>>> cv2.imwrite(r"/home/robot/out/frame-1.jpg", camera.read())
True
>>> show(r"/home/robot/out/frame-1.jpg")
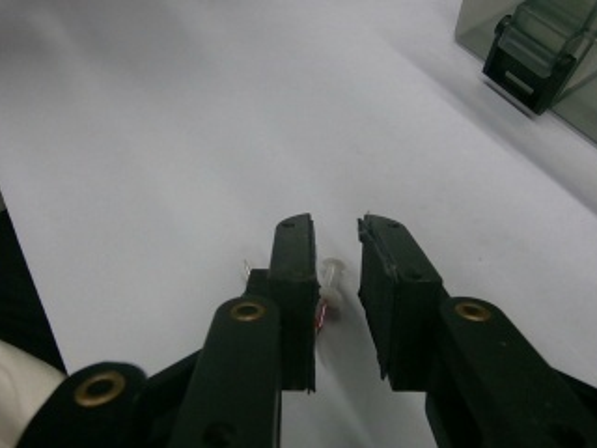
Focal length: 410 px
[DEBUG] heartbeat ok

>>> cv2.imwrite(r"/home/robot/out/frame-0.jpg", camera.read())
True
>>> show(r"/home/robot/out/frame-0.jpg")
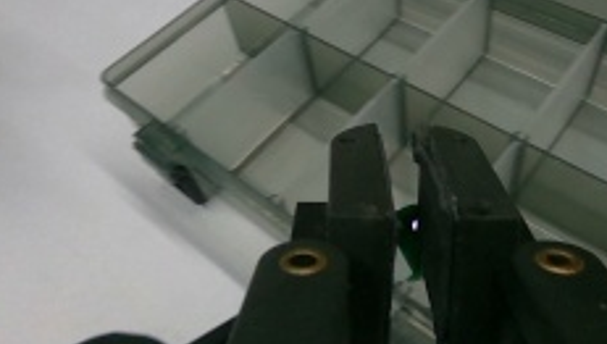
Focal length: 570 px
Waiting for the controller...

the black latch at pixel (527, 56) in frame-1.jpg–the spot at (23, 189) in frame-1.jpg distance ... 181 millimetres
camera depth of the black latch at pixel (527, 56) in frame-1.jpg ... 128 millimetres
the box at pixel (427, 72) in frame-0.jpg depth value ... 214 millimetres
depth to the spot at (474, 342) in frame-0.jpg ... 74 millimetres
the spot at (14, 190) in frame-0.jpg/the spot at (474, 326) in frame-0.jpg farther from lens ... The spot at (14, 190) in frame-0.jpg
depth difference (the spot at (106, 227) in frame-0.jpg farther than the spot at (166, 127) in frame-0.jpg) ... 33 millimetres
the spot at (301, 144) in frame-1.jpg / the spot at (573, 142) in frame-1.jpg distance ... 95 millimetres
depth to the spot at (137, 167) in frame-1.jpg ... 151 millimetres
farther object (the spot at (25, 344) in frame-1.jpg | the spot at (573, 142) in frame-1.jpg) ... The spot at (25, 344) in frame-1.jpg
